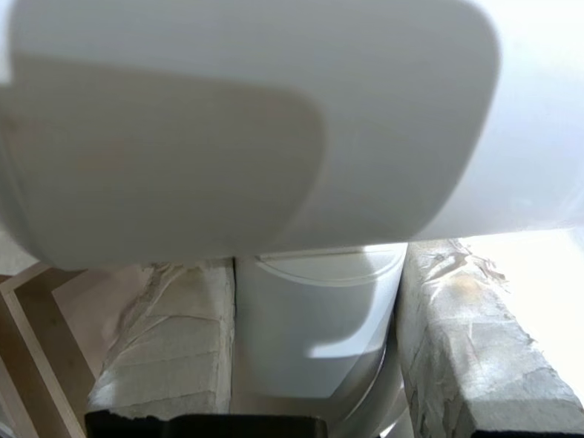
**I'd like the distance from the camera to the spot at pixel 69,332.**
The depth is 80 cm.

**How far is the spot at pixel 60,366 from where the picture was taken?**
71 cm or so.

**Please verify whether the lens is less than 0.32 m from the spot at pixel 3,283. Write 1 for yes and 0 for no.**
0

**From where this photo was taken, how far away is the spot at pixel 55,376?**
Somewhere near 69 cm.

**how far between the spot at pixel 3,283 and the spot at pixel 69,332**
~15 cm

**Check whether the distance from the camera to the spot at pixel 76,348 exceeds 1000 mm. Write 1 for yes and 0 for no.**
0

